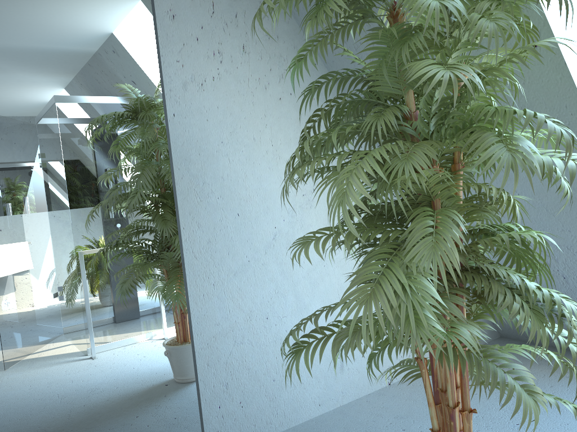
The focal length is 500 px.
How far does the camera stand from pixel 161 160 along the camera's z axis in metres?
2.13

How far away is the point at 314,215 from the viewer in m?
2.57

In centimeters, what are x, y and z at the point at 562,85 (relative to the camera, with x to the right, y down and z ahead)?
(104, -50, 191)

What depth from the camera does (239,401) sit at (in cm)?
230

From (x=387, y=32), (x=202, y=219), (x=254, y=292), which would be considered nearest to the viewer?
(x=387, y=32)

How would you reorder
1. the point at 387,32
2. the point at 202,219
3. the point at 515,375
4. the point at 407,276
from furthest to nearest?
the point at 515,375
the point at 202,219
the point at 387,32
the point at 407,276

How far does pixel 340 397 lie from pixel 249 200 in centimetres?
117

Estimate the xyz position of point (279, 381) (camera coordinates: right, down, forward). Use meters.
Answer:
(-0.04, 0.80, 2.43)

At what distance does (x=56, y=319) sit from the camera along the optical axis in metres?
1.89

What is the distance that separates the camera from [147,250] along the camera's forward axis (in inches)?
82.3

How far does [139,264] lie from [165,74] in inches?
32.0

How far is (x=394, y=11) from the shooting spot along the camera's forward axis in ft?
4.71

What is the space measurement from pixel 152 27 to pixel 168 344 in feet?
4.44

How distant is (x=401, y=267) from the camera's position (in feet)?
3.98

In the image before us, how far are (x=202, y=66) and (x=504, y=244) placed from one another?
1483 millimetres

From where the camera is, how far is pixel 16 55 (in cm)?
183

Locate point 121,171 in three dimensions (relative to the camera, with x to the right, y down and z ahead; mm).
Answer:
(-681, -180, 2036)

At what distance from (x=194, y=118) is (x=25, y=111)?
0.67m

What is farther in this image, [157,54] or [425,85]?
[157,54]

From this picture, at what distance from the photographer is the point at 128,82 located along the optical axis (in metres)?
2.06

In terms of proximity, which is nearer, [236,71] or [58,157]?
[58,157]

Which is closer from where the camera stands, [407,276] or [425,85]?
[407,276]

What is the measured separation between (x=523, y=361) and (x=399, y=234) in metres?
2.15
